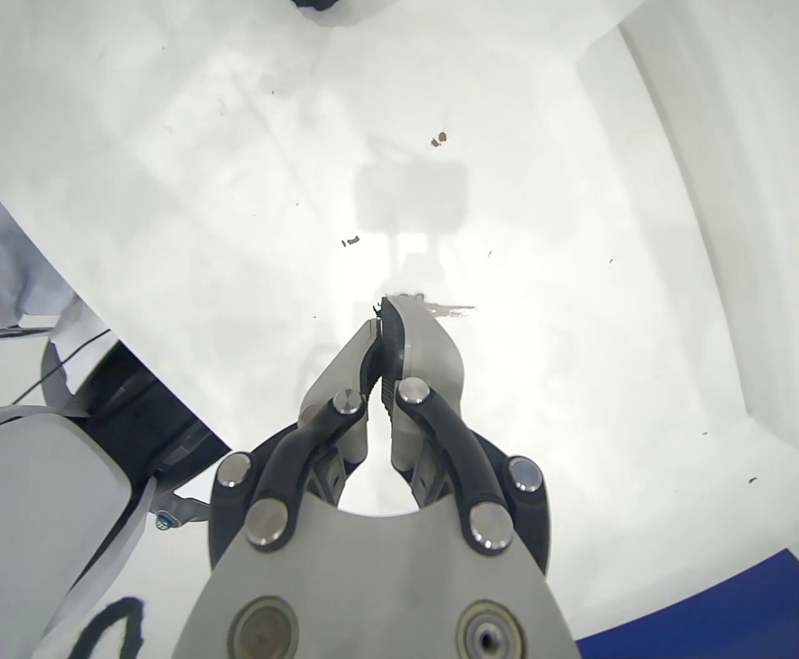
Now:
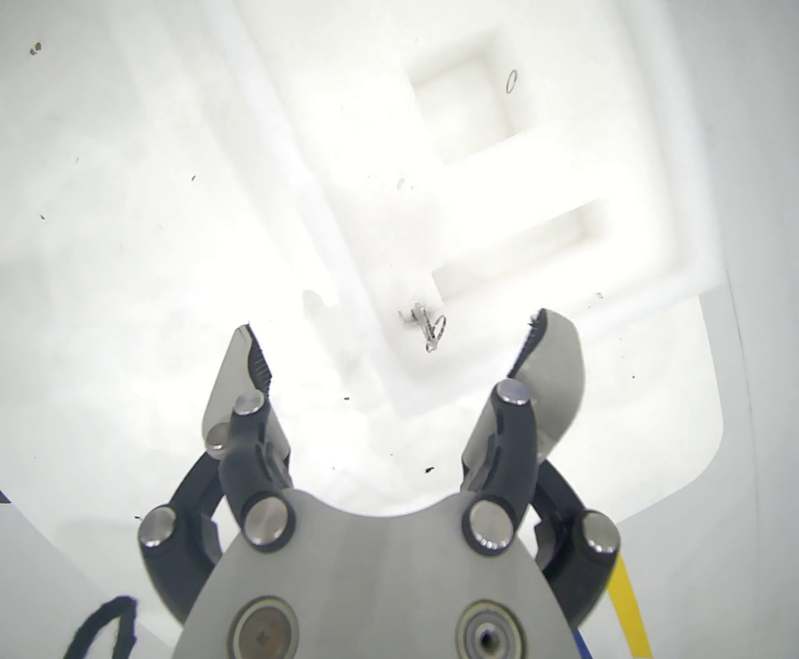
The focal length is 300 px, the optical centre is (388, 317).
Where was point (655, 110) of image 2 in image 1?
out of view
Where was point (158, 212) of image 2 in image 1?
[569, 295]
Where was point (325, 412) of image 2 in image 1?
[677, 445]
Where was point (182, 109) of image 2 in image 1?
[607, 200]
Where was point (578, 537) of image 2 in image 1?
on the gripper
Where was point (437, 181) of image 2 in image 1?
out of view
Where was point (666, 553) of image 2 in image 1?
out of view
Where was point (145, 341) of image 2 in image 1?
[532, 405]
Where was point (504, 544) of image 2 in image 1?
on the gripper
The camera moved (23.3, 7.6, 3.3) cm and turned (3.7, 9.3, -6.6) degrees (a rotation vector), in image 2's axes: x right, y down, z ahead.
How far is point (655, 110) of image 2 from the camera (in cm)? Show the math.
In image 1: out of view, so can't triangulate
Depth ≈ 14.1 cm
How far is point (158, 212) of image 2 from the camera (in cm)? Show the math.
In image 1: (569, 295)
Lens distortion: small
Corrected for the turn = (569, 295) rotated by (-3.7, -9.3, 6.6) degrees = (508, 332)
Disparity in x = 508 - 158 = 350 px
Pixels from centre = 508 - 388 = 120 px
Depth = (focal length × move right - pixels from centre × move ahead) / disparity = (300 × 23.3 - 120 × 3.3) / 350 = (6990 - 396) / 350 = 6594 / 350 = 18.8 cm
